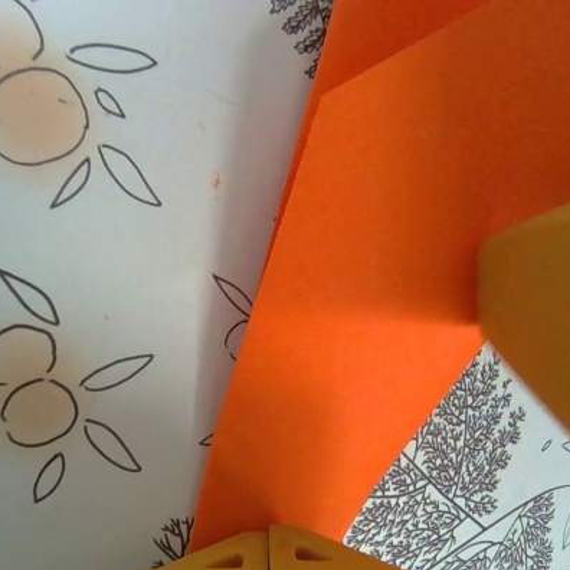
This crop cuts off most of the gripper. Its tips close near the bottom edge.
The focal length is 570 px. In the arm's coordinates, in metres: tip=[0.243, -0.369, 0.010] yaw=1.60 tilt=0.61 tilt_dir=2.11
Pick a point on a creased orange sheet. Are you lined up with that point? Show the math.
Creased orange sheet: pixel (501, 107)
Where the gripper would land if lowered vertically: (260, 550)
Gap right in the picture ≈ 0.027 m
Gap up in the picture ≈ 0.068 m
Picture right, in the arm's axes = (cos(yaw), sin(yaw)) = (cos(1.60), sin(1.60)) = (-0.029, 1.000)
Picture up, in the arm's axes = (-sin(yaw), cos(yaw)) = (-1.000, -0.029)
Move = gap right · picture right + gap up · picture up = 0.027 · (-0.029, 1.000) + 0.068 · (-1.000, -0.029) = (-0.069, 0.025) m
New position = tip + move = (0.243, -0.369) + (-0.069, 0.025) = (0.174, -0.344) m
Length of the move = √((-0.069)² + 0.025²) = 0.073 m
Lined up (within 0.02 m)? 0.073 ≥ 0.02, so no
